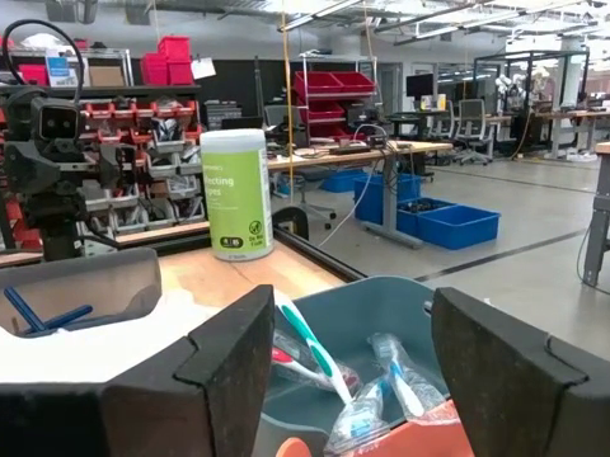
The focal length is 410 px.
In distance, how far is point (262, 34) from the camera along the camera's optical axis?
16.641ft

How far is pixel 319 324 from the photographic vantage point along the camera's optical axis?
1.273ft

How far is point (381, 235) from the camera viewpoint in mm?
3337

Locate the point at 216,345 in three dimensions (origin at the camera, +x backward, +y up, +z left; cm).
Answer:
(-7.0, -2.0, 1.5)

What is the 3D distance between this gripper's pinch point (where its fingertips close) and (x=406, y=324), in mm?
309

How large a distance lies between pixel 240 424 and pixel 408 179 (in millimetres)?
3577

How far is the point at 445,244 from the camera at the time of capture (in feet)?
9.80

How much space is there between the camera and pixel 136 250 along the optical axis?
0.52 metres

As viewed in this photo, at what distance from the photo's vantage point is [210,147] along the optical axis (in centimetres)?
64.7

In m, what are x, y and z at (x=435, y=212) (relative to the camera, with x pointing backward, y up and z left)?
(-3.200, 0.124, -1.021)

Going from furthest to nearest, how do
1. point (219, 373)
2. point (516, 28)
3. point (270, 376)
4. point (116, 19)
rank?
point (516, 28) → point (116, 19) → point (270, 376) → point (219, 373)

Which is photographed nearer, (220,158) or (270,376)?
(270,376)

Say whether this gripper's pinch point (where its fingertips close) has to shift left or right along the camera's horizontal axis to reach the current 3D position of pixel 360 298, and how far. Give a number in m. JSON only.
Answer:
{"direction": "right", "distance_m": 0.043}

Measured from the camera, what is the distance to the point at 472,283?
2415 millimetres

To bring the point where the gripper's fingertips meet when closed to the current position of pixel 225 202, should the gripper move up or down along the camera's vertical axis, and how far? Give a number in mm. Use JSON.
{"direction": "up", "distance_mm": 61}

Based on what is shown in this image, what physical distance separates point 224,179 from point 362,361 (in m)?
0.38

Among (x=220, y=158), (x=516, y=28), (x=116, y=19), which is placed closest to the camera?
(x=220, y=158)

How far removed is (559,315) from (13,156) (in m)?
2.31

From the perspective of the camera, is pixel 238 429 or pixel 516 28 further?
pixel 516 28

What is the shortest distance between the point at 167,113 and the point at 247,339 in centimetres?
249.1

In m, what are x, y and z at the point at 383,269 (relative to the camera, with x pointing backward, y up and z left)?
(-2.657, -0.268, -0.508)

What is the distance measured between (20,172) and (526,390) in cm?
53.5

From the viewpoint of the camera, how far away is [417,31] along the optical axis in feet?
17.17

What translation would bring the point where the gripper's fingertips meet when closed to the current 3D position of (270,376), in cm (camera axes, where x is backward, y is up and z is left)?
(-25.8, -11.4, 4.3)

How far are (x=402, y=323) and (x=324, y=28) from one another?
5462 mm

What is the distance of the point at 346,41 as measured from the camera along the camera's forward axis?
525.3 cm

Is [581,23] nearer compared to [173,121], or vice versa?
[173,121]
